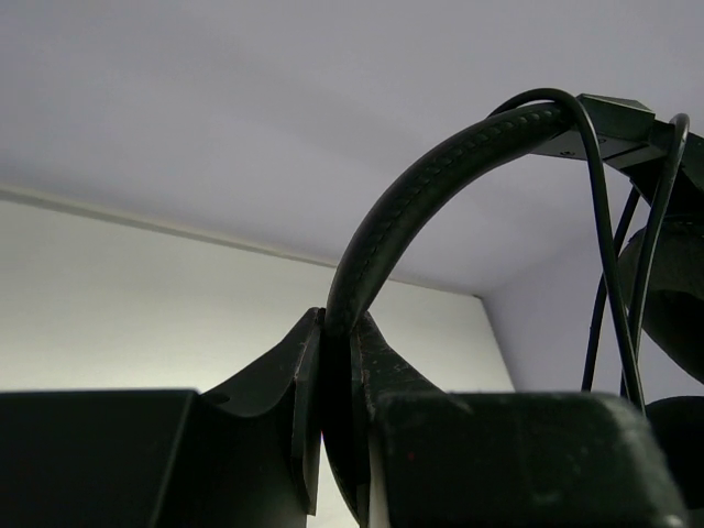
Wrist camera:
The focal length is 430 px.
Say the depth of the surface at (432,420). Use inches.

1.3 inches or so.

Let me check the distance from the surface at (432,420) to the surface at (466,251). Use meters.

About 0.856 meters.

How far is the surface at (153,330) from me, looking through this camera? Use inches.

I'd estimate 20.9 inches.

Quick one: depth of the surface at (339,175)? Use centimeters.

Maybe 61.2 centimeters.

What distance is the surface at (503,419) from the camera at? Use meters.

It's about 0.033 meters away.

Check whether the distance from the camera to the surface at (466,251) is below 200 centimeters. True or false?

true

